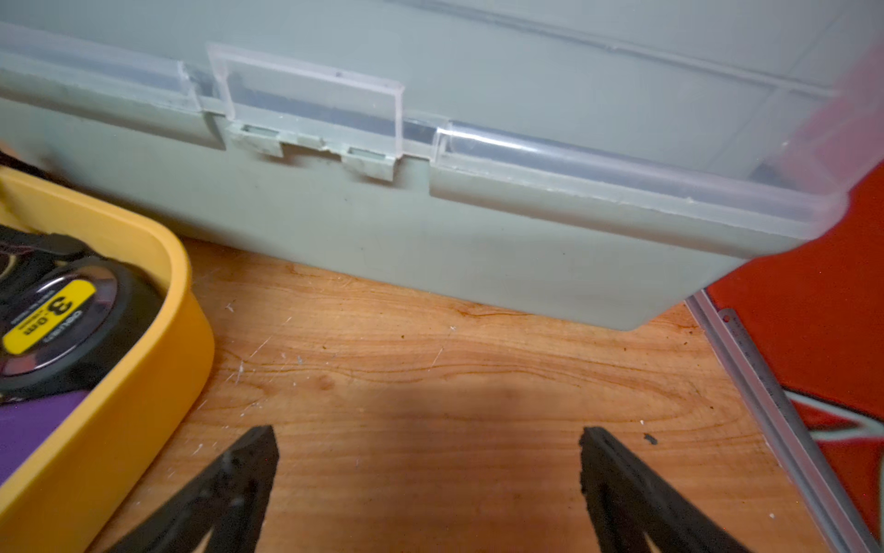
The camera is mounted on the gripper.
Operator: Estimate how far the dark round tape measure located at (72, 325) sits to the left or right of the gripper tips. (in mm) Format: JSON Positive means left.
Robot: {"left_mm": 159}
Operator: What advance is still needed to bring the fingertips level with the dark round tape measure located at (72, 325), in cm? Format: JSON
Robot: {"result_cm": 4.7}
